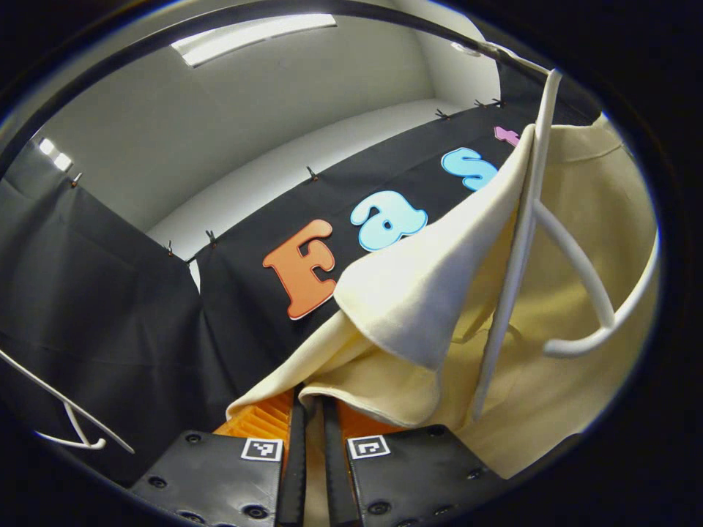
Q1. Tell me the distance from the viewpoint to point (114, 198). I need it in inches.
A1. 36.7in

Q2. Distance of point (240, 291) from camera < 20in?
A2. nope

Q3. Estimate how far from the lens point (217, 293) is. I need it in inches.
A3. 31.2in

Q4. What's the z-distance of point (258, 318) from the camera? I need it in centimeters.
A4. 70.1cm

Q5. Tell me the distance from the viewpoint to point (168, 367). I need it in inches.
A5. 17.9in

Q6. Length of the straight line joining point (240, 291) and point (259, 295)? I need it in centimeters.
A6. 9.4cm

